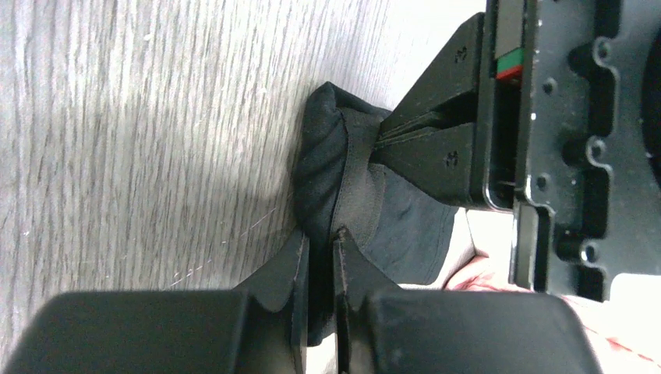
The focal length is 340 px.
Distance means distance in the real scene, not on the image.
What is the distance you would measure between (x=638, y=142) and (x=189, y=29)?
11.0 centimetres

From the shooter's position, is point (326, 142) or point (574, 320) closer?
point (574, 320)

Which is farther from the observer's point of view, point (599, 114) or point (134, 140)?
point (134, 140)

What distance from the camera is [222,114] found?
0.355ft

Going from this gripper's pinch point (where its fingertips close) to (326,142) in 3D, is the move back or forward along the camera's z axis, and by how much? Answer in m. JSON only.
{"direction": "back", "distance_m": 0.021}

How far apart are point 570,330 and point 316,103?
0.112 meters

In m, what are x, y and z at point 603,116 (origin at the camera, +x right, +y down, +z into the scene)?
(0.057, -0.015, 0.069)

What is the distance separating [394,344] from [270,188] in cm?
10.9

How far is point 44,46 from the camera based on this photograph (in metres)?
0.072

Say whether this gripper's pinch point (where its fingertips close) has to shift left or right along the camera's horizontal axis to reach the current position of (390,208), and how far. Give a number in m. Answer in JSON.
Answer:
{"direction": "right", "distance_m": 0.038}

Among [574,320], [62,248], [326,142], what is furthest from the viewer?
[326,142]

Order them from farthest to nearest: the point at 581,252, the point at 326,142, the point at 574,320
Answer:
the point at 326,142 > the point at 581,252 > the point at 574,320

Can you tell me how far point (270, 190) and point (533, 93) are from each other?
95 millimetres

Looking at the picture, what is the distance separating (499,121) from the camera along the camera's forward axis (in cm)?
7.8

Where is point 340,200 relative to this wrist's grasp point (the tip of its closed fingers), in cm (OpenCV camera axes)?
(0.8, -1.4, -1.7)

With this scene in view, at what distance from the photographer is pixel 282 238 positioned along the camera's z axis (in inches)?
5.87

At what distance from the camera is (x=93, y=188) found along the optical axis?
87mm

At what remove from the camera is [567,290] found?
0.226 feet

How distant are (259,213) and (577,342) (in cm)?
11.5

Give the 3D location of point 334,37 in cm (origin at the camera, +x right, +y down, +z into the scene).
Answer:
(0.3, -6.1, 13.4)

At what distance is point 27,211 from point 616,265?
0.129 meters

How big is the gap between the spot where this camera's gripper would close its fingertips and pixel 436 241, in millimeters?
120

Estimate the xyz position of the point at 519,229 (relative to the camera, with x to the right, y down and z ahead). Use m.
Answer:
(0.042, 0.008, 0.073)

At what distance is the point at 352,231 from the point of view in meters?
0.148

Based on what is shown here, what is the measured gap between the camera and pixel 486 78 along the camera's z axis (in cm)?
8.1

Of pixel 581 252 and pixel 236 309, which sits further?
pixel 581 252

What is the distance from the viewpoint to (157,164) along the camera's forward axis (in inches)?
3.85
